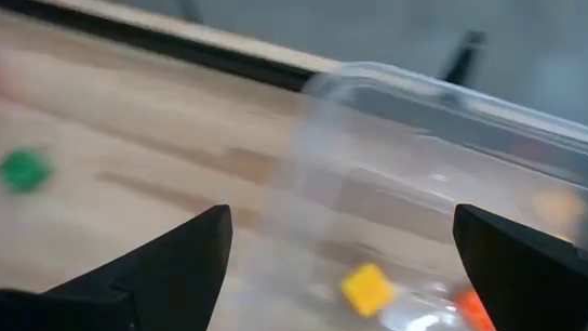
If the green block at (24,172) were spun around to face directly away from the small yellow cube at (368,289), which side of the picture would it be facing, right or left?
left
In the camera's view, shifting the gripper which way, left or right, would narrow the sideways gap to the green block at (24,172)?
left
